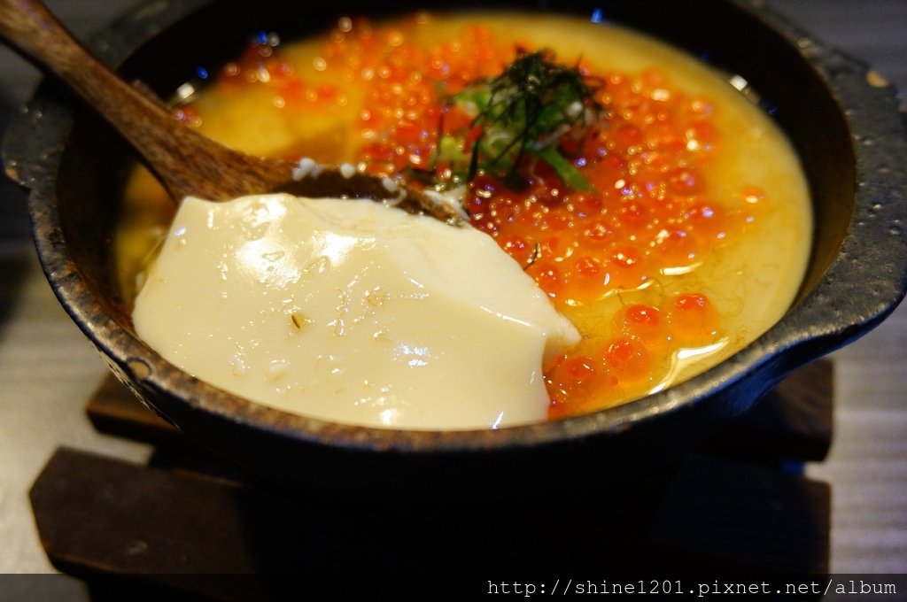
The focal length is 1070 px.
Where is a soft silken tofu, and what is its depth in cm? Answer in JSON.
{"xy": [351, 313], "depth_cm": 16.1}
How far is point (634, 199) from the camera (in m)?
0.193
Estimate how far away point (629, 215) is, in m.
0.189
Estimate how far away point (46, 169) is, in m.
0.175
